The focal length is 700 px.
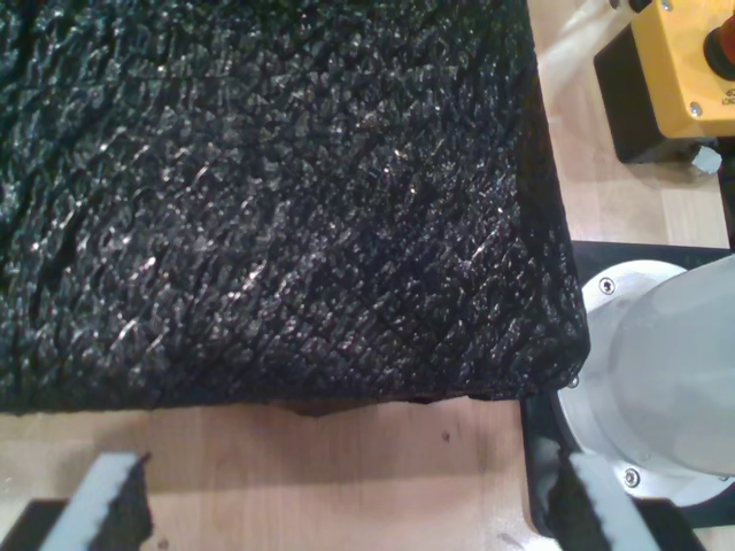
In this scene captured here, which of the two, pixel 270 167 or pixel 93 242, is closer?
pixel 93 242

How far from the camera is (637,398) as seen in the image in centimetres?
31.0

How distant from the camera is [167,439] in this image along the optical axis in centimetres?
29.3

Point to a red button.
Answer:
(725,47)

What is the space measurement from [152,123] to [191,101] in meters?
0.015

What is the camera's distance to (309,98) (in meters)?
0.242

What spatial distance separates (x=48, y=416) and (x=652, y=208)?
32.0cm

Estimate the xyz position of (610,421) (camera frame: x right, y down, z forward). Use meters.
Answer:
(0.113, 0.066, 0.329)

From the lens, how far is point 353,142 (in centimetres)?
24.1

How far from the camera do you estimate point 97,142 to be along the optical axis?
8.52 inches

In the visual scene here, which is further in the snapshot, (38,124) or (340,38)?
(340,38)

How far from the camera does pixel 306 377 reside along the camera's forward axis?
0.713 ft

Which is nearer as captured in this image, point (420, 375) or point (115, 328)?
point (115, 328)

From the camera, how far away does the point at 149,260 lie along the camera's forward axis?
21.0 centimetres

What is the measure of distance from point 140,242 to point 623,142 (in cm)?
28.0

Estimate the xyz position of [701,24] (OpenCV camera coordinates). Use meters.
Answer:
(0.167, -0.129, 0.354)

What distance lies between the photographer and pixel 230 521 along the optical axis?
0.293 metres

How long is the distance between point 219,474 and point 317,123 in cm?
15.3
